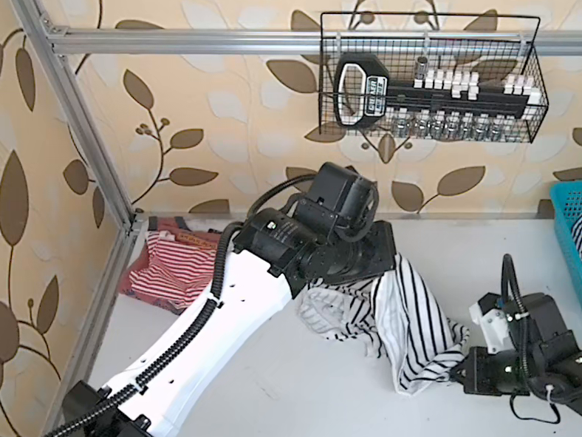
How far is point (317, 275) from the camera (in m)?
0.543
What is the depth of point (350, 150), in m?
1.137
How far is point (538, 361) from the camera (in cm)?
66.2
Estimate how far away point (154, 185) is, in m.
1.211
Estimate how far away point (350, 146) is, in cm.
112.2
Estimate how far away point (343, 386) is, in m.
0.971
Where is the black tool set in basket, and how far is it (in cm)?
(425, 100), 85.1 cm
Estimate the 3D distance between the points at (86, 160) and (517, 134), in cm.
84.3
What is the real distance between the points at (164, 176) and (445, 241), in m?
0.633
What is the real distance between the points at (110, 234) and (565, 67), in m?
1.024
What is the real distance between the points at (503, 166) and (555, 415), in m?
0.614
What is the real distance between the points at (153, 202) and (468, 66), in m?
0.731
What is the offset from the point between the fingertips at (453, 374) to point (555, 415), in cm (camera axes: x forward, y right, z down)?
-15.1, 10.4, 2.4
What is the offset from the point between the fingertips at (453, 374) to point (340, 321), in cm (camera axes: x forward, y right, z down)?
16.9, -18.2, -6.9
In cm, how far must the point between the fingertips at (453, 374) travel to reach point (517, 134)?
40.9
